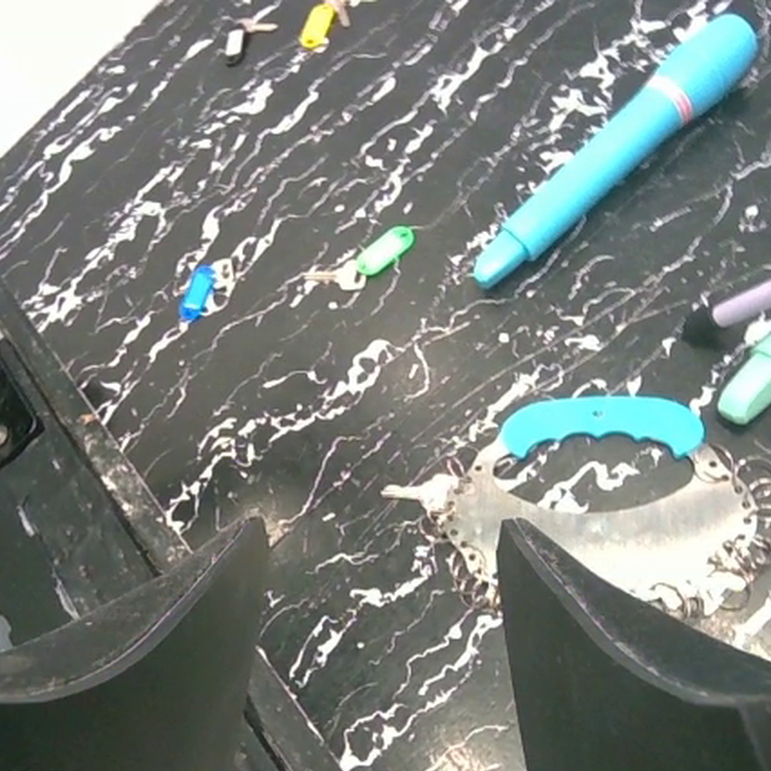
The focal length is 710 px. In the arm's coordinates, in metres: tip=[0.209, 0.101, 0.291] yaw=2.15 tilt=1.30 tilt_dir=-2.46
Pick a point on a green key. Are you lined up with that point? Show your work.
Green key: at (384, 252)
Spot straight below the gripper: (553, 673)
Gap right in the picture ≈ -0.096 m
Gap up in the picture ≈ 0.301 m
Picture right, in the arm's axes = (cos(yaw), sin(yaw)) = (cos(2.15), sin(2.15)) = (-0.547, 0.837)
Picture up, in the arm's axes = (-sin(yaw), cos(yaw)) = (-0.837, -0.547)
Move = gap right × picture right + gap up × picture up = -0.096 × (-0.547, 0.837) + 0.301 × (-0.837, -0.547) = (-0.199, -0.245) m
New position = tip + move = (0.209, 0.101) + (-0.199, -0.245) = (0.010, -0.144) m
Length of the move = √((-0.199)² + (-0.245)²) = 0.316 m
Lined up (within 0.02 m)? 0.316 ≥ 0.02, so no
